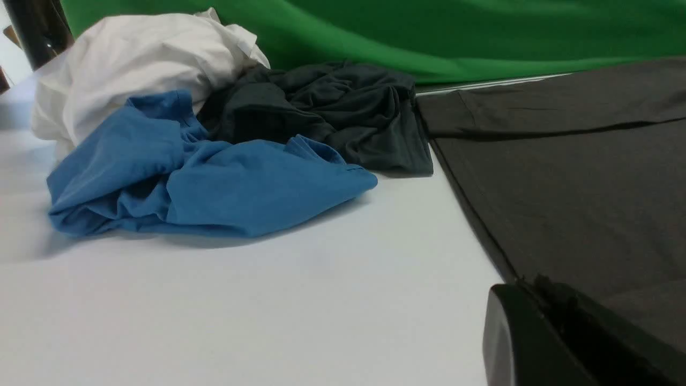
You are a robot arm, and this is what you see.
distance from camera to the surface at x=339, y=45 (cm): 60.2
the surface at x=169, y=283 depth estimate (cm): 36.5
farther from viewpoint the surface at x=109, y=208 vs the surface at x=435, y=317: surface at x=109, y=208
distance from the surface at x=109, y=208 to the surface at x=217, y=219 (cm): 10.4
